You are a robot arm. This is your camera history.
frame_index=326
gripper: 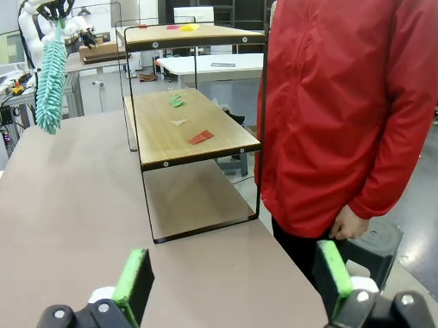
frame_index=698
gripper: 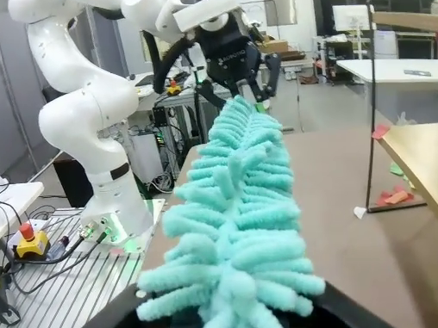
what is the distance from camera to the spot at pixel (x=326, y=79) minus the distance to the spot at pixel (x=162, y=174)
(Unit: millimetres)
2647 millimetres

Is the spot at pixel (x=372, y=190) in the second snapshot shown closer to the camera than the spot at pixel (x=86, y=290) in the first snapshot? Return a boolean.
False

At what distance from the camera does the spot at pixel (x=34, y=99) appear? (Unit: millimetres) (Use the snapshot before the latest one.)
2041 millimetres

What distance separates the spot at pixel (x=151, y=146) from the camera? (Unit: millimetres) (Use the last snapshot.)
2444 millimetres

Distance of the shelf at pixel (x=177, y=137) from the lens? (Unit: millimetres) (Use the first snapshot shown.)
542 millimetres

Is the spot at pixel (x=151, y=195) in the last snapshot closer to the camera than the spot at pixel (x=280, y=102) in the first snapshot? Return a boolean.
False

